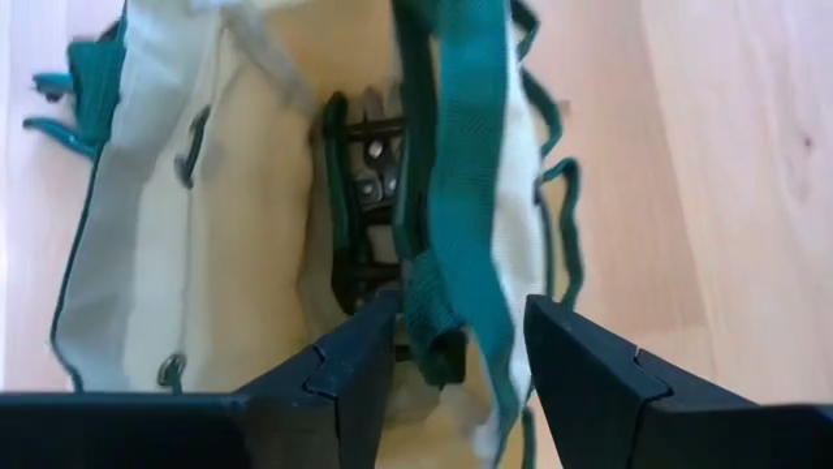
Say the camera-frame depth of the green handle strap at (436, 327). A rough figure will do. 11 cm.
